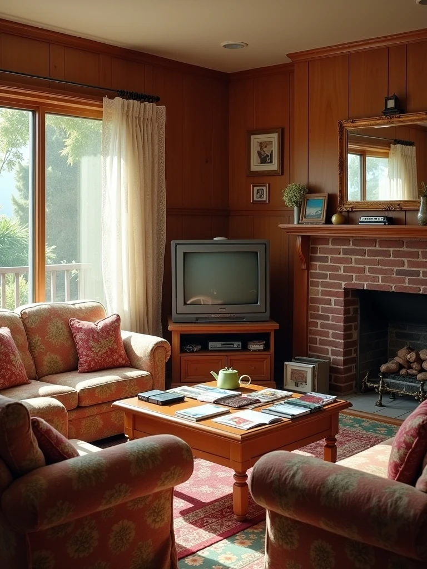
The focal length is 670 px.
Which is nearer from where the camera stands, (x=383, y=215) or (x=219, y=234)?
(x=383, y=215)

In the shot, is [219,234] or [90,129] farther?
[219,234]

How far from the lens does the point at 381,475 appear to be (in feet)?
8.54

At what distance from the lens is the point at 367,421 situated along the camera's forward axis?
189 inches

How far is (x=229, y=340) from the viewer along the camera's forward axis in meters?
5.51

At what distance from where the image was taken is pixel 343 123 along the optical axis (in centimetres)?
517

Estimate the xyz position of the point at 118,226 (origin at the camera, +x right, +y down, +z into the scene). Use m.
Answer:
(-0.74, -0.45, 5.21)

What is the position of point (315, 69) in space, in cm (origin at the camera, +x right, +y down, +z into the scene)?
(81, -171, 535)

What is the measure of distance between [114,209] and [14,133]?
3.03 feet

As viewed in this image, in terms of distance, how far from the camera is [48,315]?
14.8 feet

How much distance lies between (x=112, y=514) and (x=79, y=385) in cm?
187

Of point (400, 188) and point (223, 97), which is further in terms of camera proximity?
point (223, 97)

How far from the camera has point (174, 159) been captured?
19.2ft

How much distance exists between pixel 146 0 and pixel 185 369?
2674 millimetres

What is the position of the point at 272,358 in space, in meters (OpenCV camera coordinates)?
(0.47, 0.59, 5.36)

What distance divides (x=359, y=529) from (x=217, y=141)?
4695 mm

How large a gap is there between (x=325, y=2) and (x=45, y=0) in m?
1.74

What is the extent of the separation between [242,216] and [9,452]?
4422 millimetres

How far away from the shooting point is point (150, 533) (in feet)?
8.02

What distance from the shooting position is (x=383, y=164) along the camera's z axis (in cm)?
499

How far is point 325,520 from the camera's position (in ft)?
6.81
